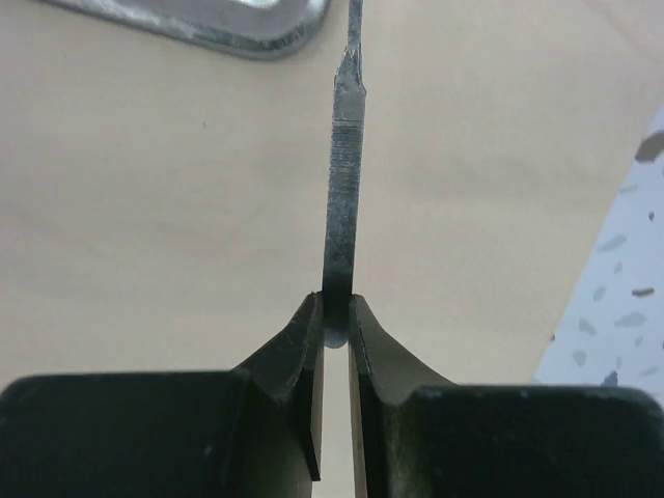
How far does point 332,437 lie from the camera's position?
1.013 ft

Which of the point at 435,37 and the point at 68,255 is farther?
the point at 68,255

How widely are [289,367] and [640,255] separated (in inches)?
10.10

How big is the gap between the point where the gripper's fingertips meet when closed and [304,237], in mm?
91

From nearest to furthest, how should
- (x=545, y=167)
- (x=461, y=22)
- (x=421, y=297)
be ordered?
(x=461, y=22)
(x=545, y=167)
(x=421, y=297)

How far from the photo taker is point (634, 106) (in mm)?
207

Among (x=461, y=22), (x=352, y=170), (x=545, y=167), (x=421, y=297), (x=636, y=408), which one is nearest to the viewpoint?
(x=636, y=408)

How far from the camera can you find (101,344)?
26.4cm

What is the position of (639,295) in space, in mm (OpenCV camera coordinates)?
(193, 26, 260)

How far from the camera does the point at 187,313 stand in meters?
0.255

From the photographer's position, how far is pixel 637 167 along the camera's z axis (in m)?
0.222

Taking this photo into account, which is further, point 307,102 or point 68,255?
point 68,255

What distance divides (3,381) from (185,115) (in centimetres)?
23.0

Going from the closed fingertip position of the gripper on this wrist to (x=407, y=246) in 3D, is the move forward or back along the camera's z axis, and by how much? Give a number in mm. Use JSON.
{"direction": "forward", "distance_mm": 89}

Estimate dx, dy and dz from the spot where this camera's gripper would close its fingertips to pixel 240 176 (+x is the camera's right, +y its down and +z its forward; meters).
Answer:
(-0.052, -0.060, 0.068)

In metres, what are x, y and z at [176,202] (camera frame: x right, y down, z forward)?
(-0.089, -0.029, 0.223)

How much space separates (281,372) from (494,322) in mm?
219

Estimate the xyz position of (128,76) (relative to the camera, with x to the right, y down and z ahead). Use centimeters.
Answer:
(-10.2, -8.6, 19.4)

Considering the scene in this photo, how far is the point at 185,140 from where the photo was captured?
208mm

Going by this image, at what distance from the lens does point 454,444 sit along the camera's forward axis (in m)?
0.031

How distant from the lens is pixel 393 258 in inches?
9.51

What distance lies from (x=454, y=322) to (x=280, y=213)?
13.2 centimetres

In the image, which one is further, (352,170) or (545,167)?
(545,167)

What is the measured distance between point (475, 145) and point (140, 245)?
0.194m

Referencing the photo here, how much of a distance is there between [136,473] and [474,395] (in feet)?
0.087

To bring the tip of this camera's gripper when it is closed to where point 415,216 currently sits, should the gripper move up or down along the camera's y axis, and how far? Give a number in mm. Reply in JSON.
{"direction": "up", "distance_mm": 40}

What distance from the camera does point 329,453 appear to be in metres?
0.318
